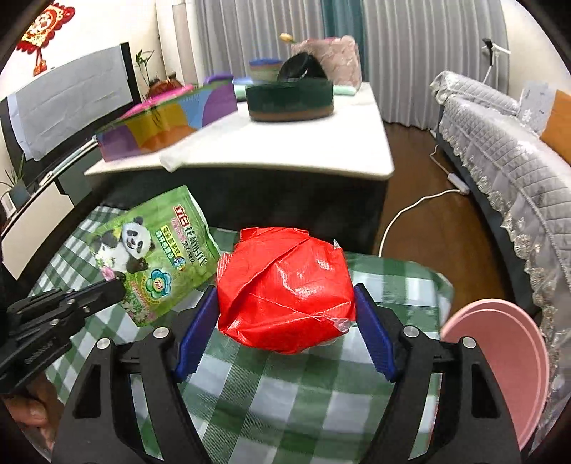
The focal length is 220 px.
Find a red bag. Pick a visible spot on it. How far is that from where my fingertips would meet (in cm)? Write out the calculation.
Where the fingertips would meet: pixel (287, 294), depth: about 12.9 cm
Red bag: pixel (286, 289), depth: about 10.7 cm
Ahead = object depth - fingertip depth = 10.7 - 12.9 = -2.2 cm
Right of the fingertips: about -0.1 cm
Down from the fingertips: about -0.9 cm
Total distance = sqrt(ahead^2 + right^2 + down^2) = sqrt((-2.2)^2 + (-0.1)^2 + (-0.9)^2) = 2.4 cm
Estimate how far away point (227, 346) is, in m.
0.17
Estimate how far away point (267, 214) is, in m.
0.24
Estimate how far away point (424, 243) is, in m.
0.62
